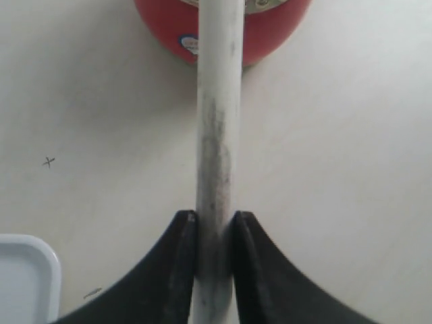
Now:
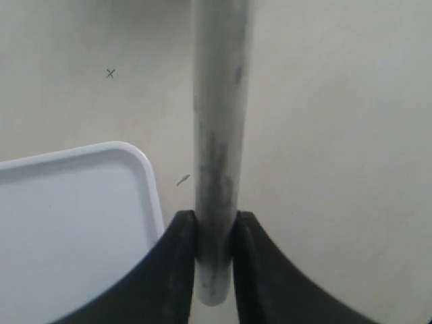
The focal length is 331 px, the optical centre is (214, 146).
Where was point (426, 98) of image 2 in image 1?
[339, 257]
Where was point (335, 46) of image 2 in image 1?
[269, 190]
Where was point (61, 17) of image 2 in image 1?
[15, 96]
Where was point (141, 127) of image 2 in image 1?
[62, 225]
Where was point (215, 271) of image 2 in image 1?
moved
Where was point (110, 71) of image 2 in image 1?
[48, 160]
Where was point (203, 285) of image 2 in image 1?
moved
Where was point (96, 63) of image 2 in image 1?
[36, 148]
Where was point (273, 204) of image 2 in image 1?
out of view
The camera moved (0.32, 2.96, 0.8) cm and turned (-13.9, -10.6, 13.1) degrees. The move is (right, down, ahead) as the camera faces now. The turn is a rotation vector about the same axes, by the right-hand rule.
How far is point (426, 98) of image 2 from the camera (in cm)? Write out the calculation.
Match in image 1: (339, 257)
Lens distortion: small
With the camera's turn undone = (339, 257) rotated by (13.9, 10.6, -13.1) degrees = (422, 140)
Shift in y = 140 - 98 = 42 px
Pixels from centre = 140 - 146 = -6 px
Depth = (focal length * move down - pixels from centre * move ahead) / shift = (331 * 2.96 - (-6) * 0.8) / 42 = (979.76 - (-4.8)) / 42 = 984.56 / 42 = 23.4 cm
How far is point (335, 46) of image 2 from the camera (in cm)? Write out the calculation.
Match in image 1: (269, 190)
Lens distortion: small
With the camera's turn undone = (269, 190) rotated by (13.9, 10.6, -13.1) degrees = (334, 88)
Shift in y = 88 - 46 = 42 px
Pixels from centre = 88 - 146 = -58 px
Depth = (focal length * move down - pixels from centre * move ahead) / shift = (331 * 2.96 - (-58) * 0.8) / 42 = (979.76 - (-46.4)) / 42 = 1026.16 / 42 = 24.4 cm
